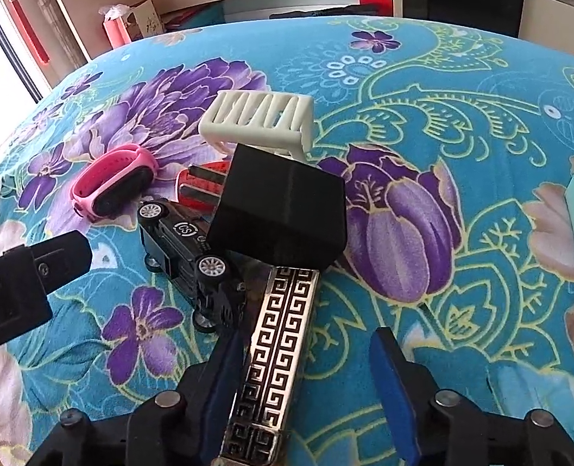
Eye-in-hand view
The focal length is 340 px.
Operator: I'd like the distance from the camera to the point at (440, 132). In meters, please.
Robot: Roughly 0.181 m.
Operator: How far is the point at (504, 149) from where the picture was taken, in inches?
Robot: Roughly 6.6 in.
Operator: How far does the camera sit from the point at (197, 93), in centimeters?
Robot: Roughly 25.5 cm.
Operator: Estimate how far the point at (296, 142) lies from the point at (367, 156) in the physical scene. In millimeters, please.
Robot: Roughly 57 mm.
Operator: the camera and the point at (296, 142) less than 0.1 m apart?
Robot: No.
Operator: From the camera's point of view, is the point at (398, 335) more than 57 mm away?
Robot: Yes.
